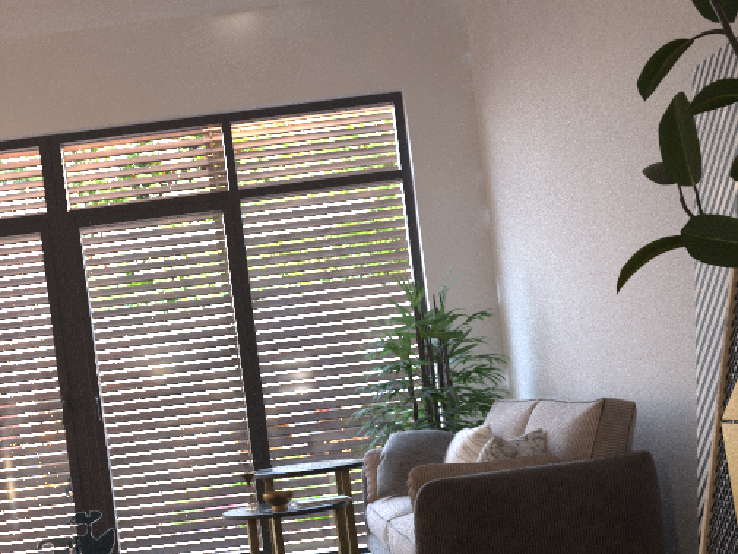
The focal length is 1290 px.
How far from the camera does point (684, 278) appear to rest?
5000mm

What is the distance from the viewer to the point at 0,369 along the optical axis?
8203mm

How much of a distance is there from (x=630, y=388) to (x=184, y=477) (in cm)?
348

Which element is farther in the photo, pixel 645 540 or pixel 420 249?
pixel 420 249

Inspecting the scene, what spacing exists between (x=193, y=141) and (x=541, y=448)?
3.93m

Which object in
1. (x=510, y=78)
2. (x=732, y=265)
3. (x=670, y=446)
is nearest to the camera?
(x=732, y=265)

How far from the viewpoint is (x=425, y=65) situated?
8469 millimetres

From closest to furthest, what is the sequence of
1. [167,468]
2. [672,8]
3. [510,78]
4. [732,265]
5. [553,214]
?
1. [732,265]
2. [672,8]
3. [553,214]
4. [510,78]
5. [167,468]

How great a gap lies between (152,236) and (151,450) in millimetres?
1394

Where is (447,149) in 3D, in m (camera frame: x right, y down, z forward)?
(0.49, -0.79, 8.43)

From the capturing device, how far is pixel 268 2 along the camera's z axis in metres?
7.99

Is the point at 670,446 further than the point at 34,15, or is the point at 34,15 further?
the point at 34,15

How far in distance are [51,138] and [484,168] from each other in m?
2.76

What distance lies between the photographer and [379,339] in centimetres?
846

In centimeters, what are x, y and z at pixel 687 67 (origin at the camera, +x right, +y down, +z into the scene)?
(110, -72, 480)

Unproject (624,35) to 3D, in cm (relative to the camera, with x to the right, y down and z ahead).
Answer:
(100, -94, 545)

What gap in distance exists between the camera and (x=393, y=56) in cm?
846

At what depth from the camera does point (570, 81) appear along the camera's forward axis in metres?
6.29

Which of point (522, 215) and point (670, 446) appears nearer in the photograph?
point (670, 446)

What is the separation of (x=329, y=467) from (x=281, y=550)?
0.59 m

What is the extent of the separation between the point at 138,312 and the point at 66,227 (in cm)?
71

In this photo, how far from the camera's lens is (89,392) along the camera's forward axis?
322 inches

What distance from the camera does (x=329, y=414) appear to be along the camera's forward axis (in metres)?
8.38
